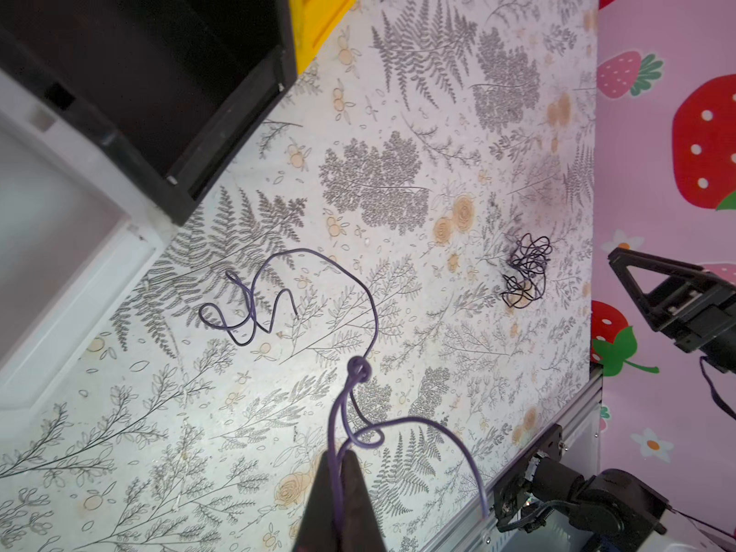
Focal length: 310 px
The spot at (250,125) appears at a camera distance of 18.5 centimeters.
Taking depth into account, the spot at (196,191) and the spot at (250,125) are 5.0 centimeters apart.
Looking through the camera, the spot at (239,508) is about 23.0 centimeters away.
The spot at (322,222) and the spot at (386,285) differ in depth, and the closer of them is the spot at (322,222).
The distance from the camera to the spot at (474,59) is 36.7 centimeters.
The z-distance from the camera to the spot at (684,489) is 64.9 centimeters.
